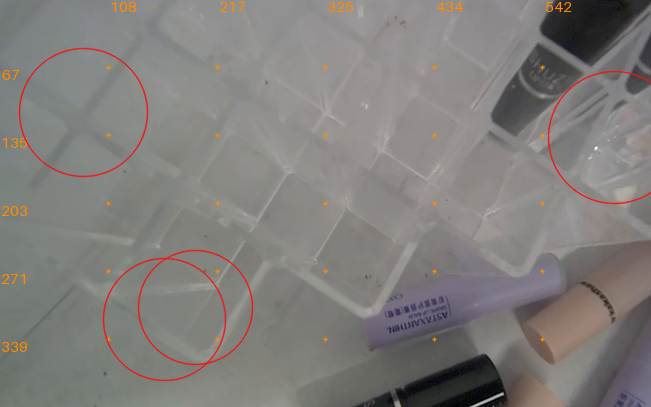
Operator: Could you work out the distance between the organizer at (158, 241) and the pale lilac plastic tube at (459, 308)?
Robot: 119 mm
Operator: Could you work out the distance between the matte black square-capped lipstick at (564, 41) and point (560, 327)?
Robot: 93 mm
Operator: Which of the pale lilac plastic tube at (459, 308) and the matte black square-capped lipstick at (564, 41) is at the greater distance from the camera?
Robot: the pale lilac plastic tube
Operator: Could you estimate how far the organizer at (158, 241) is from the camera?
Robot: 152 mm
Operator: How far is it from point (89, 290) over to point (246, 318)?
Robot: 60 mm
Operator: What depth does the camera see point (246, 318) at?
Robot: 145 mm
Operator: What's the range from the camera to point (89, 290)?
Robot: 151 mm
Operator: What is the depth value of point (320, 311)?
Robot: 142 mm
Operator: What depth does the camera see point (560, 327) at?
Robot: 122 mm
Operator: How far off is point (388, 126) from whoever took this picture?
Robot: 151 mm
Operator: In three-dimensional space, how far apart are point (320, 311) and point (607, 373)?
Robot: 120 mm
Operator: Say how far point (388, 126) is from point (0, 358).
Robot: 168 mm
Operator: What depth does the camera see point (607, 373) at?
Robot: 129 mm
